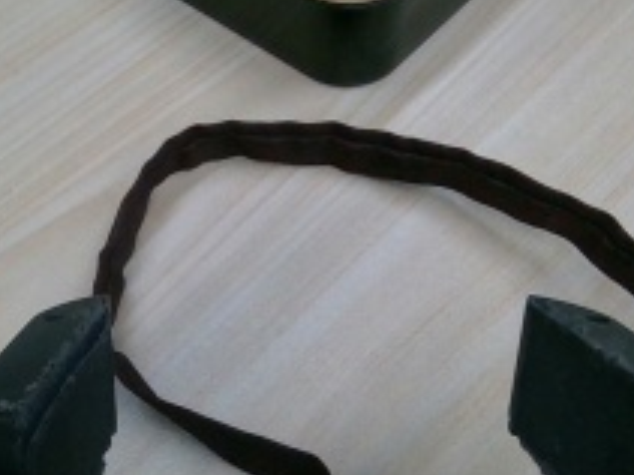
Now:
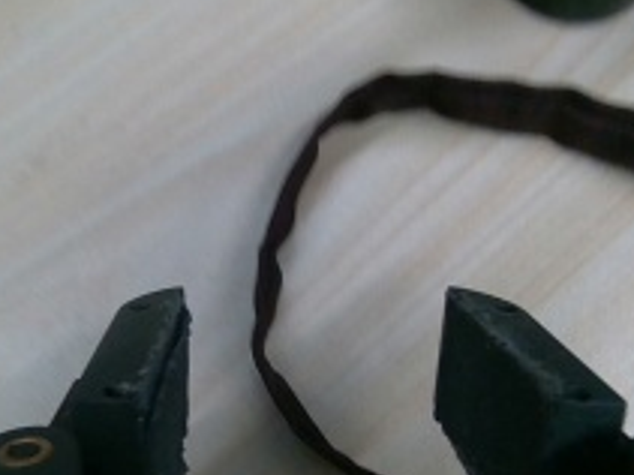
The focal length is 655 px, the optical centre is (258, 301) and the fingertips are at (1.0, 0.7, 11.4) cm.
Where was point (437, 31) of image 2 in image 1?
[248, 102]
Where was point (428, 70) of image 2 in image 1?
[225, 121]
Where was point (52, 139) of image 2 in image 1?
out of view
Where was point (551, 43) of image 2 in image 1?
[333, 101]
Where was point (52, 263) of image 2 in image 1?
out of view
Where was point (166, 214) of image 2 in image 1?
[39, 250]
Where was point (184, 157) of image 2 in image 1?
[55, 207]
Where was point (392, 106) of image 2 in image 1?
[213, 156]
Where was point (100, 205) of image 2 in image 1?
out of view
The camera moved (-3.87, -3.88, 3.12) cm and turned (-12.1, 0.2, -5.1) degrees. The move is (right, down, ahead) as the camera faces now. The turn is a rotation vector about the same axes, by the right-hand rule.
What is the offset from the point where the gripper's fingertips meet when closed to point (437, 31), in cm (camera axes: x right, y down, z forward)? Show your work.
Same point in image 1: (248, 102)
Lens distortion: small
Without the rotation = (248, 102) rotated by (12.1, -0.2, 5.1) degrees = (271, -62)
Parallax in x = 271 - 437 = -166 px
Pixels from centre = 271 - 258 = 13 px
Depth = (focal length * move right - pixels from centre * move ahead) / parallax = (655 * (-3.87) - 13 * 3.12) / (-166) = (-2534.85 - 40.56) / (-166) = -2575.41 / (-166) = 15.5 cm
Right of the camera = (x - centre x) * depth / focal length = (437 - 258) * 15.5 / 655 = 4.2 cm
Down from the camera = (y - centre y) * depth / focal length = (31 - 301) * 15.5 / 655 = -6.4 cm
Offset = (right, down, depth) - fingertips = (4.2, -6.4, 15.5) - (1.0, 0.7, 11.4) = (3.2, -7.1, 4.1) cm
Would closing now pinch that exact spot? no
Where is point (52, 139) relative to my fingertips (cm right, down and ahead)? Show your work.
Same point in image 1: out of view, so can't triangulate
Depth: about 15.1 cm
Right of the camera = (x - centre x) * depth / focal length = (52 - 258) * 15.1 / 655 = -4.7 cm
Down from the camera = (y - centre y) * depth / focal length = (139 - 301) * 15.1 / 655 = -3.7 cm
Offset = (right, down, depth) - fingertips = (-4.7, -3.7, 15.1) - (1.0, 0.7, 11.4) = (-5.7, -4.4, 3.7) cm
Would closing now pinch that exact spot? no
